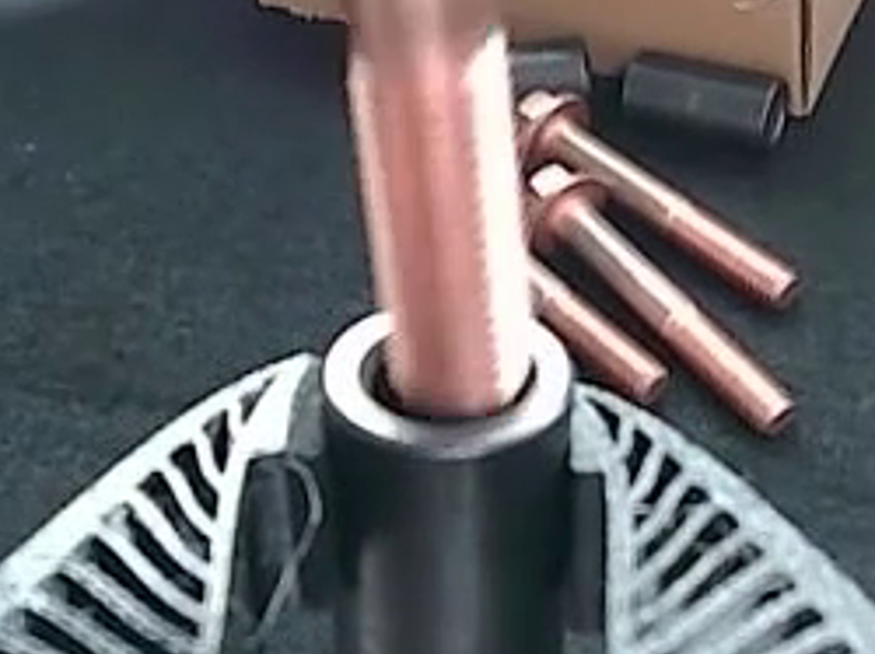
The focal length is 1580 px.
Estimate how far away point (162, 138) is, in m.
0.42
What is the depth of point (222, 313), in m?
0.37
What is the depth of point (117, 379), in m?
0.36
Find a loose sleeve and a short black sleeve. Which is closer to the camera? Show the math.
Loose sleeve: at (698, 96), depth ≈ 37.5 cm
Short black sleeve: at (446, 631), depth ≈ 12.3 cm
Depths: 12.3 < 37.5
Answer: short black sleeve
